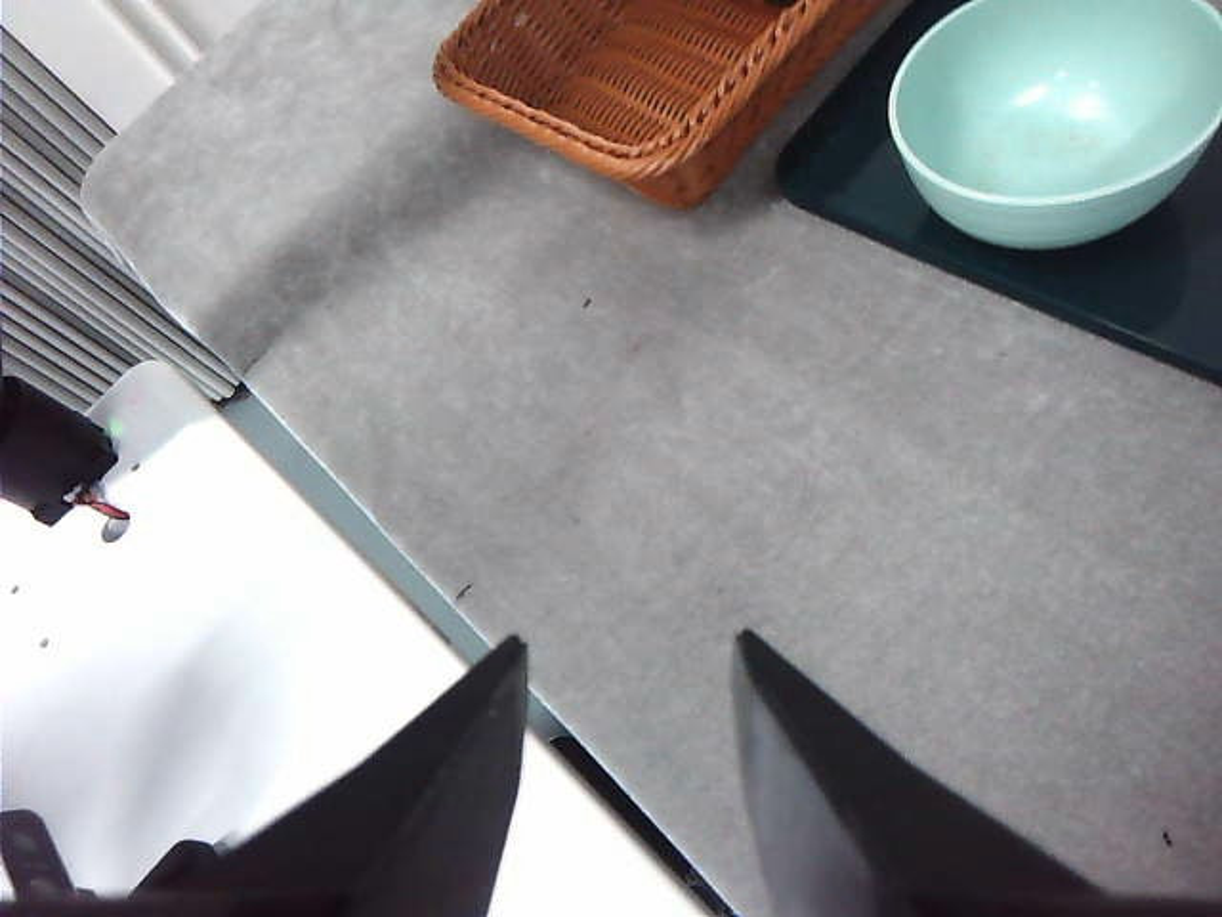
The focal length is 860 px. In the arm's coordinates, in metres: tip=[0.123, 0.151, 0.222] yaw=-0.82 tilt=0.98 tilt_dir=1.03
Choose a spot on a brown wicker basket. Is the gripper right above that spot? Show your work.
Brown wicker basket: at (638, 77)
Where the gripper would land: (860, 847)
Error right in the image ≈ -0.065 m
Error up in the image ≈ 0.401 m
Image right, in the arm's axes = (cos(yaw), sin(yaw)) = (cos(-0.82), sin(-0.82)) = (0.682, -0.731)
Image up, in the arm's axes = (-sin(yaw), cos(yaw)) = (0.731, 0.682)
Move = error right * image right + error up * image up = -0.065 * (0.682, -0.731) + 0.401 * (0.731, 0.682) = (0.249, 0.321) m
Target = tip + move = (0.123, 0.151) + (0.249, 0.321) = (0.372, 0.472) m
Length of the move = sqrt(0.249^2 + 0.321^2) = 0.406 m
Lined up (within 0.02 m)? 0.406 >= 0.02, so no
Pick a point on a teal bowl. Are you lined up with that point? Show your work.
Teal bowl: at (1058, 117)
Where the gripper would land: (860, 847)
Error right in the image ≈ 0.127 m
Error up in the image ≈ 0.285 m
Image right, in the arm's axes = (cos(yaw), sin(yaw)) = (cos(-0.82), sin(-0.82)) = (0.682, -0.731)
Image up, in the arm's axes = (-sin(yaw), cos(yaw)) = (0.731, 0.682)
Move = error right * image right + error up * image up = 0.127 * (0.682, -0.731) + 0.285 * (0.731, 0.682) = (0.295, 0.102) m
Target = tip + move = (0.123, 0.151) + (0.295, 0.102) = (0.418, 0.253) m
Length of the move = sqrt(0.295^2 + 0.102^2) = 0.312 m
Lined up (within 0.02 m)? 0.312 >= 0.02, so no
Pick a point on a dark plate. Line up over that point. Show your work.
Dark plate: at (1129, 287)
Where the gripper would land: (860, 847)
Error right in the image ≈ 0.131 m
Error up in the image ≈ 0.194 m
Image right, in the arm's axes = (cos(yaw), sin(yaw)) = (cos(-0.82), sin(-0.82)) = (0.682, -0.731)
Image up, in the arm's axes = (-sin(yaw), cos(yaw)) = (0.731, 0.682)
Move = error right * image right + error up * image up = 0.131 * (0.682, -0.731) + 0.194 * (0.731, 0.682) = (0.231, 0.037) m
Target = tip + move = (0.123, 0.151) + (0.231, 0.037) = (0.354, 0.188) m
Length of the move = sqrt(0.231^2 + 0.037^2) = 0.234 m
Lined up before moving (within 0.02 m)? 0.234 >= 0.02, so no
